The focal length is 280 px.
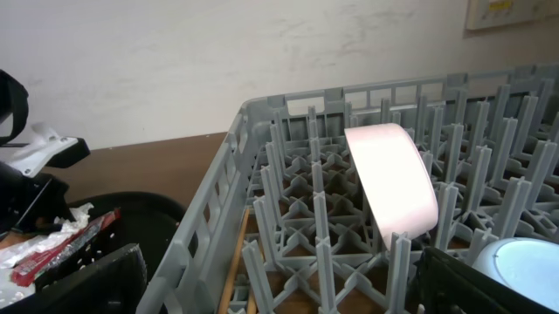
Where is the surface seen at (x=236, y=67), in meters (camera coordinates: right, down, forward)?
(-0.084, -0.183, 0.586)

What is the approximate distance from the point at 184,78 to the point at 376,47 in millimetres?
397

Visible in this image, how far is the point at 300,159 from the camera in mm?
448

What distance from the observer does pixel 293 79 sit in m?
0.60

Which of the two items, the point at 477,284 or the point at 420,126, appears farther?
the point at 420,126

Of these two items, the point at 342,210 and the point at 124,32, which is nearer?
the point at 342,210

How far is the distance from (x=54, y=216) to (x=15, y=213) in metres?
0.06

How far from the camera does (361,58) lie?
0.57 metres

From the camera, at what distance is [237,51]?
571 mm

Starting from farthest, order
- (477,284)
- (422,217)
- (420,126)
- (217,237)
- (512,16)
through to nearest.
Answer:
(512,16) → (420,126) → (217,237) → (422,217) → (477,284)

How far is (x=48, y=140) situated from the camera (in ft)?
1.18

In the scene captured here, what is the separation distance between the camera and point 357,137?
0.25 meters

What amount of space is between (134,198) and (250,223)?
200mm

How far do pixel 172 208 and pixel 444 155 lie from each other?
1.322 ft

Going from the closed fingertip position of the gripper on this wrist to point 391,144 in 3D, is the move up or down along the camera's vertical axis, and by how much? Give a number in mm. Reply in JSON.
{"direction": "up", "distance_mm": 45}

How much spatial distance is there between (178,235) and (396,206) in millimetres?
168

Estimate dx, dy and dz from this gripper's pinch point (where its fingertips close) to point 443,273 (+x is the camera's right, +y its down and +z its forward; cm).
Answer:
(4.7, -0.1, -1.5)

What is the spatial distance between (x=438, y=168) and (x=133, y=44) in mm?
595

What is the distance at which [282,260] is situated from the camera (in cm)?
28.3

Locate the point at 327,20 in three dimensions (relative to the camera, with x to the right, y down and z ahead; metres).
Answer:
(0.096, -0.261, 0.542)

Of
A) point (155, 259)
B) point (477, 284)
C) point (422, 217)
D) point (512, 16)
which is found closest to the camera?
point (477, 284)

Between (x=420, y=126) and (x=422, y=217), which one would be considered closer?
(x=422, y=217)

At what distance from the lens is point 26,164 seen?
32.3cm

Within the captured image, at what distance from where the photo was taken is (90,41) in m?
0.57

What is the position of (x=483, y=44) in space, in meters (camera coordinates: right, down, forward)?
(0.404, -0.218, 0.549)

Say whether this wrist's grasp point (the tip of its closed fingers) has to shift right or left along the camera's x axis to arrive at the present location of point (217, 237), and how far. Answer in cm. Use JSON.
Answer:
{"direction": "left", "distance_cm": 5.6}

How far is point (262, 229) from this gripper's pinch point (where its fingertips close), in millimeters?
180
